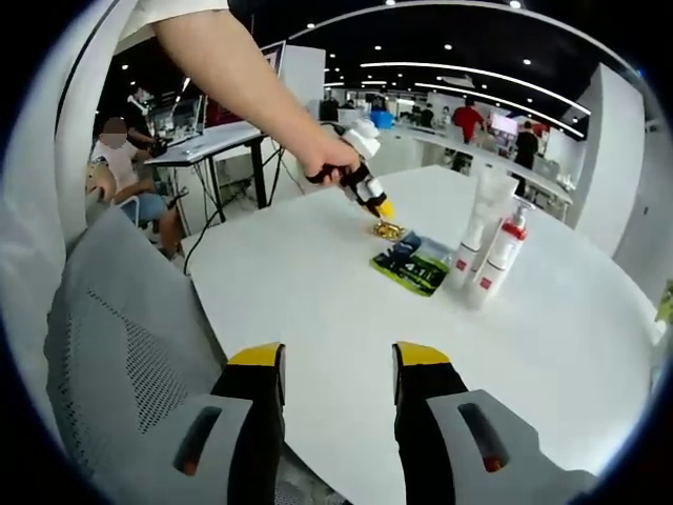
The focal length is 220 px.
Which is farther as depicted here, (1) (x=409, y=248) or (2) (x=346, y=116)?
(2) (x=346, y=116)

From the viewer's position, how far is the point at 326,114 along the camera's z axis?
10.474 feet

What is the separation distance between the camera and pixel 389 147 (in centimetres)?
256.8

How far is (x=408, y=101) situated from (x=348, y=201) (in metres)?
5.611

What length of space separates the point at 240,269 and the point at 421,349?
307 millimetres

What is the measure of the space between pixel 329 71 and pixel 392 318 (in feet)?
19.600

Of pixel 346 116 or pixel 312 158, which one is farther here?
pixel 346 116

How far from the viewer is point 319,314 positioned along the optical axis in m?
0.270

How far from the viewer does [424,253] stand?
0.376 meters

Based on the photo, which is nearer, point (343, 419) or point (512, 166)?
point (343, 419)

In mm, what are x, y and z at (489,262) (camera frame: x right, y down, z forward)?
(193, 18, 237)

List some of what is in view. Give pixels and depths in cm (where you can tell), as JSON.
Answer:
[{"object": "green packet", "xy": [415, 263], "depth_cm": 35.3}, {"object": "table", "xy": [568, 337]}, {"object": "red-pump bottle", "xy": [502, 258], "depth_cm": 22.3}, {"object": "gold sachet", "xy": [389, 228], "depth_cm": 44.3}, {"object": "white tube", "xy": [484, 221], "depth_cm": 25.1}, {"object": "grey mesh chair", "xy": [126, 347]}]

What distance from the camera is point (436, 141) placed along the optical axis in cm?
227.5

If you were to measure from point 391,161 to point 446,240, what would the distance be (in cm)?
251.9

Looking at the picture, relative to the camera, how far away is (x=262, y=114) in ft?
0.789

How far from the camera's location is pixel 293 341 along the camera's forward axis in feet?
0.770

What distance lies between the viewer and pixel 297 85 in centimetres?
341.4

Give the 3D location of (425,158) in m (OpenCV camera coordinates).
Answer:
(1.165, -1.209, 2.657)
